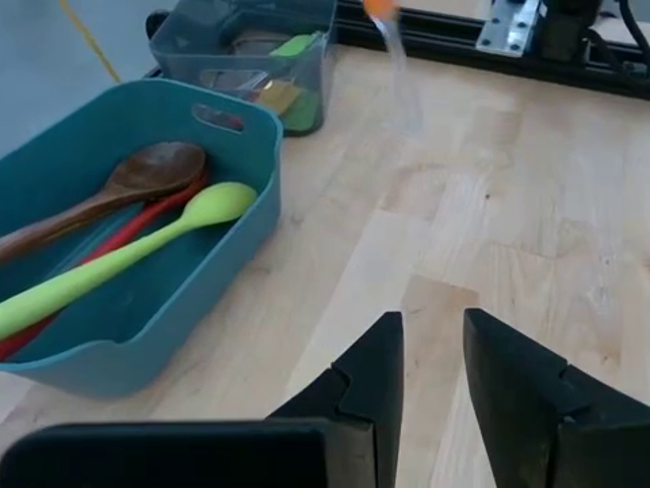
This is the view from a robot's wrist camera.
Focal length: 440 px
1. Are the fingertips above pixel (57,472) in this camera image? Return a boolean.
true
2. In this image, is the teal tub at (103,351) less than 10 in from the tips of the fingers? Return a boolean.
true
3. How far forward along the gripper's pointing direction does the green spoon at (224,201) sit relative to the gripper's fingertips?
8.1 in
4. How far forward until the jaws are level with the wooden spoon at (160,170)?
8.7 in
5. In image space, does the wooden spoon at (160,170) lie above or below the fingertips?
above
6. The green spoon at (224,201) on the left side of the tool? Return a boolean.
true
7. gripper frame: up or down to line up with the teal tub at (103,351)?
down
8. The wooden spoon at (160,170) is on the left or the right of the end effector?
left
